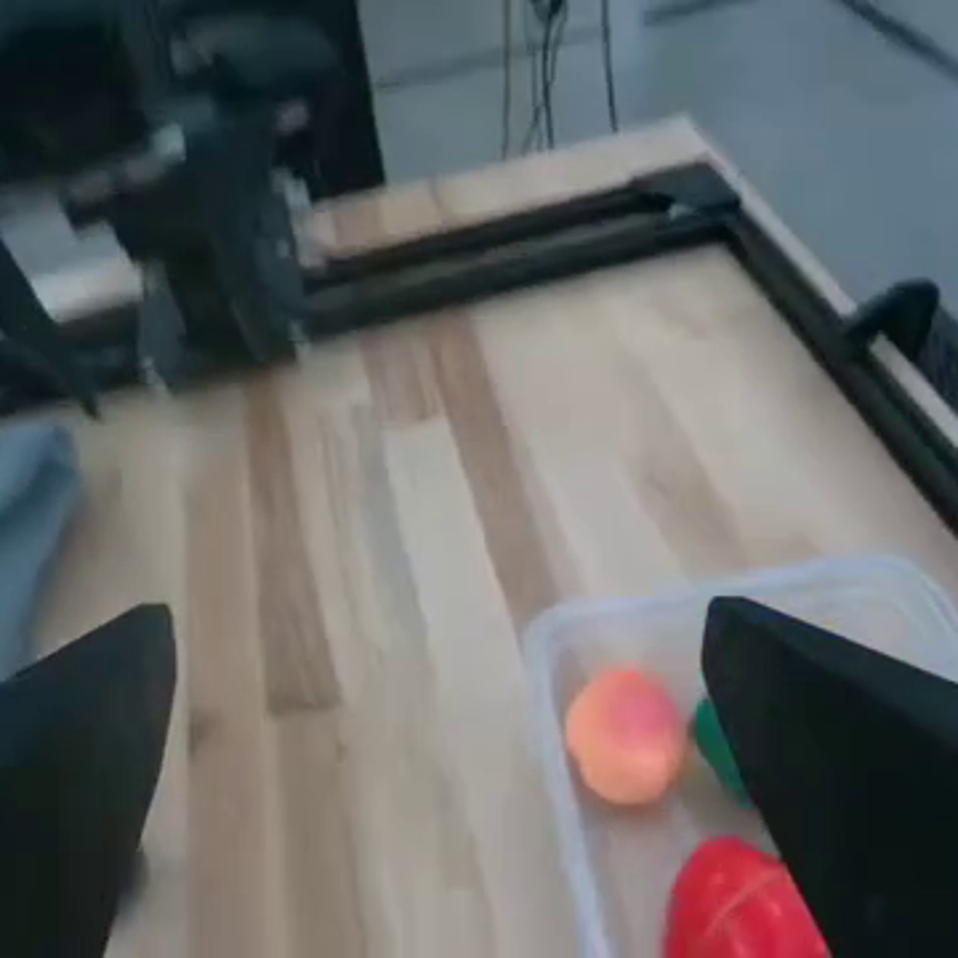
Prompt: How far does the TCP still need to travel forward to reach the level of the tupperware near (634,847)? Measure in mm.
Response: about 190 mm

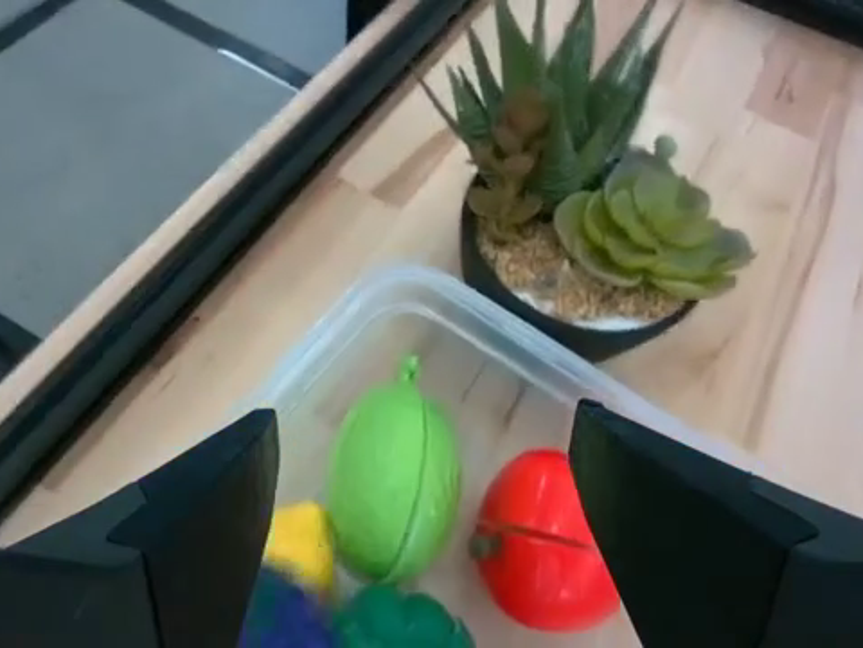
Prompt: How far does the TCP still need to travel forward to reach the level of the green fruit near (394,477)? Measure in mm.
Response: about 68 mm

